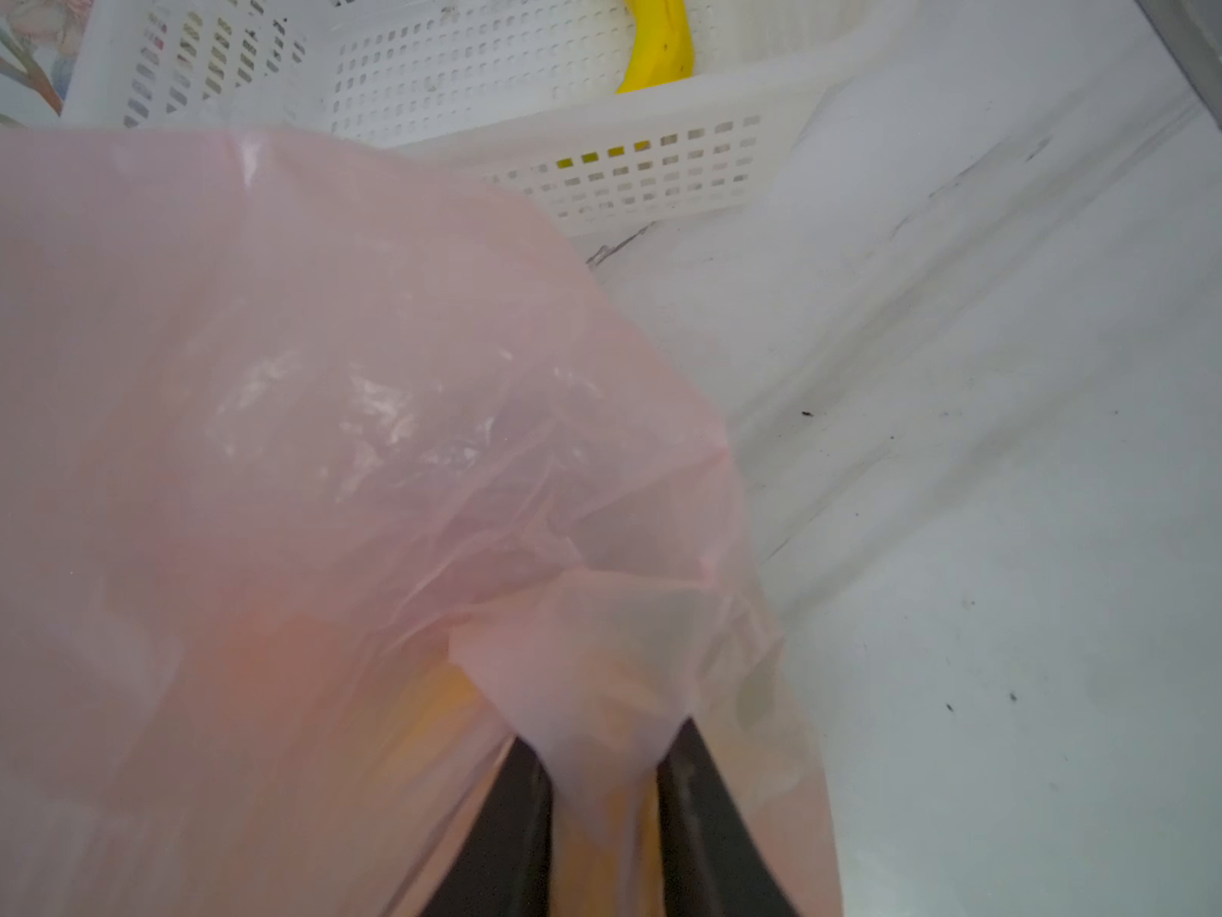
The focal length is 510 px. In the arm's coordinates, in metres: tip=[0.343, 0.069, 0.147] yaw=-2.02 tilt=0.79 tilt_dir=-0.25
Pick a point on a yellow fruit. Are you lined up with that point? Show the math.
Yellow fruit: at (663, 55)
Where the gripper would land, going straight down: (665, 667)
Gap right in the image ~ 0.009 m
Gap up in the image ~ 0.266 m
Image right, in the arm's axes = (cos(yaw), sin(yaw)) = (cos(-2.02), sin(-2.02)) = (-0.434, -0.901)
Image up, in the arm's axes = (-sin(yaw), cos(yaw)) = (0.901, -0.434)
Move = gap right * image right + gap up * image up = 0.009 * (-0.434, -0.901) + 0.266 * (0.901, -0.434) = (0.236, -0.124) m
Goal = tip + move = (0.343, 0.069) + (0.236, -0.124) = (0.579, -0.055) m
Distance to move = sqrt(0.236**2 + (-0.124)**2) = 0.267 m
Lined up (within 0.02 m)? 0.267 >= 0.02, so no
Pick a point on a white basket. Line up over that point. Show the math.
White basket: at (480, 84)
Where the gripper would land, going straight down: (665, 667)
Gap right in the image ~ -0.105 m
Gap up in the image ~ 0.310 m
Image right, in the arm's axes = (cos(yaw), sin(yaw)) = (cos(-2.02), sin(-2.02)) = (-0.434, -0.901)
Image up, in the arm's axes = (-sin(yaw), cos(yaw)) = (0.901, -0.434)
Move = gap right * image right + gap up * image up = -0.105 * (-0.434, -0.901) + 0.310 * (0.901, -0.434) = (0.325, -0.040) m
Goal = tip + move = (0.343, 0.069) + (0.325, -0.040) = (0.668, 0.029) m
Distance to move = sqrt(0.325**2 + (-0.040)**2) = 0.327 m
Lined up before moving (within 0.02 m)? 0.327 >= 0.02, so no
